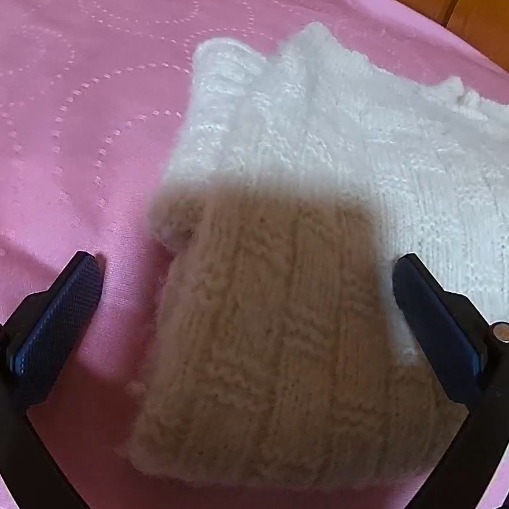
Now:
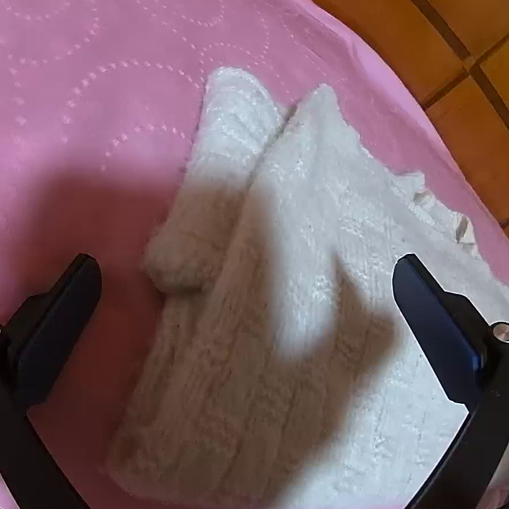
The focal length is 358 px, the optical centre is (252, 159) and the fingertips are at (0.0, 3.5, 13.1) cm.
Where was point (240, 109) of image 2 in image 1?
[221, 68]
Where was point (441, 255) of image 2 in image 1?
[502, 144]
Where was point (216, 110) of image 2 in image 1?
[199, 77]
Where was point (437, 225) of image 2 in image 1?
[493, 120]
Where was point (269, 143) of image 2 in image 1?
[252, 82]
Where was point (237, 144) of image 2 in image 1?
[223, 95]
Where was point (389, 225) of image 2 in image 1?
[425, 124]
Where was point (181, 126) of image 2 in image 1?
[174, 107]
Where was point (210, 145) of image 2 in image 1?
[196, 106]
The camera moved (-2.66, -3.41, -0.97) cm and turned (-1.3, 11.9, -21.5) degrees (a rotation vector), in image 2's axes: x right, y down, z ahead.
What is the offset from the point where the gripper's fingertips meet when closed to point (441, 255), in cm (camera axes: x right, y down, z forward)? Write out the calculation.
Same point in image 1: (502, 144)
Lens distortion: large, but it mostly cancels out here
Corrected for the turn = (502, 144) rotated by (1.3, -11.9, 21.5) degrees = (397, 208)
Shift in y = 208 - 255 = -47 px
Pixels from centre = 208 - 159 = 49 px
Depth = (focal length × move down - pixels from centre × move ahead) / shift = (358 × (-3.41) - 49 × (-0.97)) / (-47) = (-1220.78 - (-47.53)) / (-47) = -1173.25 / (-47) = 25.0 cm
Right of the camera ≈ 15.1 cm
Down from the camera ≈ 7.6 cm
From the fingertips = (right, down, depth) - fingertips = (15.1, 7.6, 25.0) - (0.0, 3.5, 13.1) = (15.1, 4.1, 11.9) cm
Would the fingertips close on that exact spot? no
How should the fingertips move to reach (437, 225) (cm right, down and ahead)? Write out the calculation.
Same point in image 1: (493, 120)
Lens distortion: too large to triangulate
Depth by eye ≈ 29.0 cm
Right of the camera ≈ 16.8 cm
Down from the camera ≈ 6.0 cm
From the fingertips = (right, down, depth) - fingertips = (16.8, 6.0, 29.0) - (0.0, 3.5, 13.1) = (16.8, 2.5, 15.9) cm
Would the fingertips close on that exact spot? no
